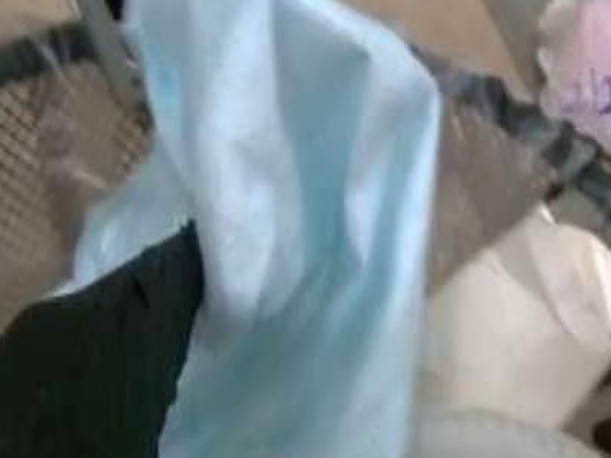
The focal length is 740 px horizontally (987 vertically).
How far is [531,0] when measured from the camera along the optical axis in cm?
157.2

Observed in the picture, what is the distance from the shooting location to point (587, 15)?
1185 millimetres

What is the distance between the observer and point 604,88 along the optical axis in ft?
3.831

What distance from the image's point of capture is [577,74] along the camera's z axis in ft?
3.897

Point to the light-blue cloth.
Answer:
(287,309)

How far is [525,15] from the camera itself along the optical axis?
150.0 cm
